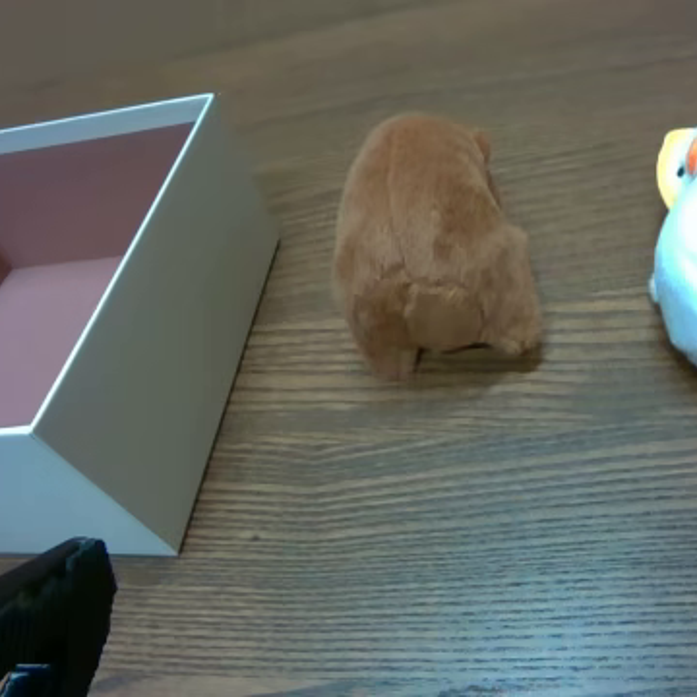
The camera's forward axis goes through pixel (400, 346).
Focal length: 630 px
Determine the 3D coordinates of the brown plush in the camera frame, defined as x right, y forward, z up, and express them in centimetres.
[1.1, 23.1, 3.8]

